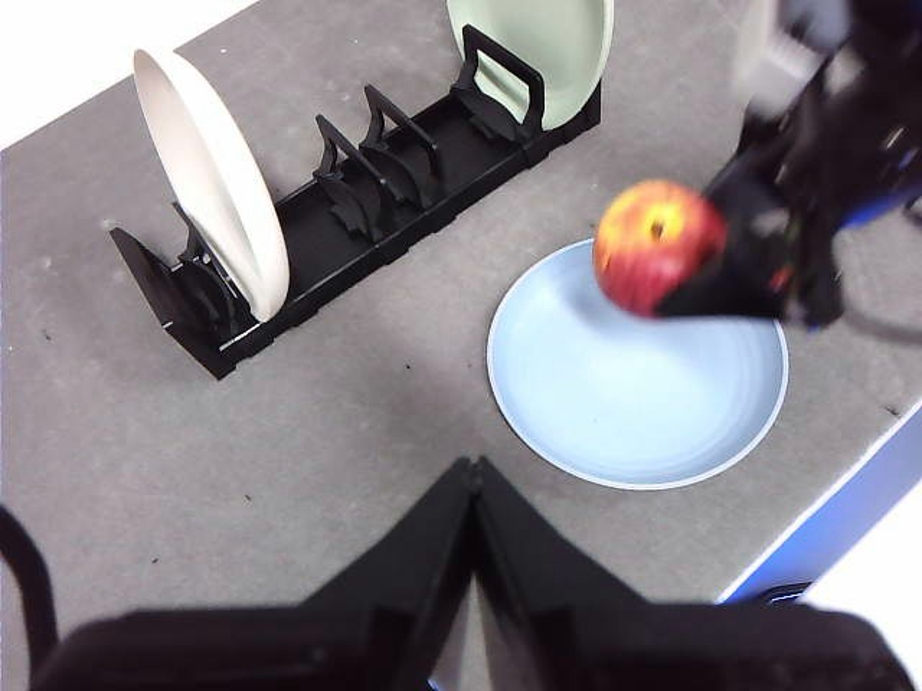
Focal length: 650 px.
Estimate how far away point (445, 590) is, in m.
0.091
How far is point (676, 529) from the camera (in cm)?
41.1
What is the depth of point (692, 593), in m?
0.391
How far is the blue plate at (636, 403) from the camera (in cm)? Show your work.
True size ≈ 19.7 cm
Edge pixels: (495, 319), (761, 437)
Apparent size = √((761 - 495)² + (437 - 319)²) = 291 px
Depth = focal length × true size / apparent size = 650 × 19.7 / 291 = 44.0 cm
